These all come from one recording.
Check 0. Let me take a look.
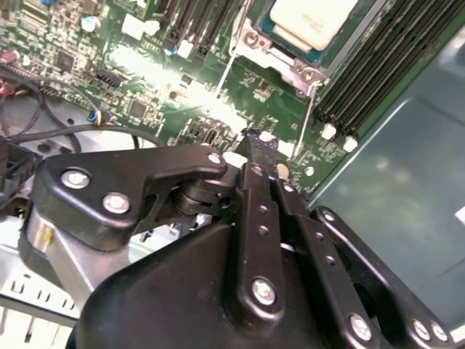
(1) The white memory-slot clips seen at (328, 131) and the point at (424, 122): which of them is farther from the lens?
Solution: white memory-slot clips seen at (328, 131)
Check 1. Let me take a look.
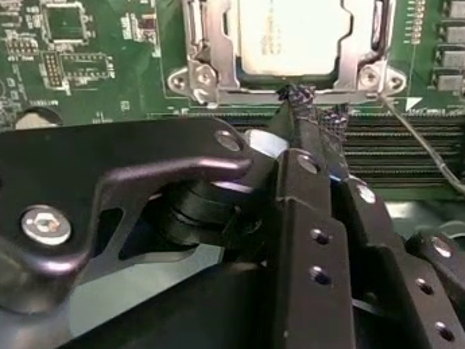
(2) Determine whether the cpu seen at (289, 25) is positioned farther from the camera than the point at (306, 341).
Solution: Yes
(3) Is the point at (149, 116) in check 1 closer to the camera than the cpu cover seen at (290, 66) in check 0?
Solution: No
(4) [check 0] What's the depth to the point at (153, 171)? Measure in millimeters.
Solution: 90
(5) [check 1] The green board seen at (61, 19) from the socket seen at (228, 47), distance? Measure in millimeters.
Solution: 71
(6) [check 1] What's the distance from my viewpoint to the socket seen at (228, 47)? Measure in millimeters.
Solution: 217
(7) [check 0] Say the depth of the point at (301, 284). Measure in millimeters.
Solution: 81
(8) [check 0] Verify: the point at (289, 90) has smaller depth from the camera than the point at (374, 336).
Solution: No
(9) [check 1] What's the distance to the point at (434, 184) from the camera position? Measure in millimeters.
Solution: 251
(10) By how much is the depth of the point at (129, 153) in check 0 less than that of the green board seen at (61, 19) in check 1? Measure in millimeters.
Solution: 132
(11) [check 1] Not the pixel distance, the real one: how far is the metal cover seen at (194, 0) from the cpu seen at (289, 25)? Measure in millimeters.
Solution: 38
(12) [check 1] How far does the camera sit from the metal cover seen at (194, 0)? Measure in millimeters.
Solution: 209
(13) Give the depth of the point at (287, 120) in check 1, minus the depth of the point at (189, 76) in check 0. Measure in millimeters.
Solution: -58
